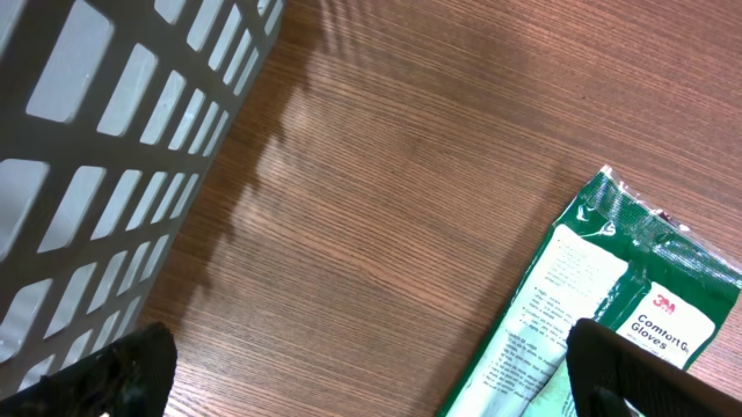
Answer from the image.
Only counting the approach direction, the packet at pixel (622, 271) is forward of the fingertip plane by 13.2 centimetres.
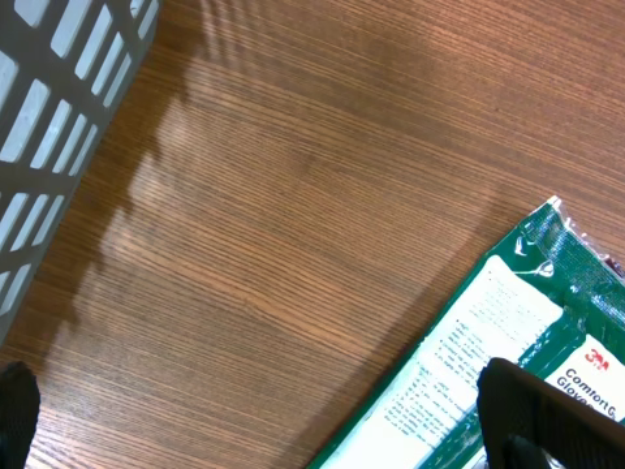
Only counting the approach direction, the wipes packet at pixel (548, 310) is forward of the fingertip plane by 13.3 centimetres.
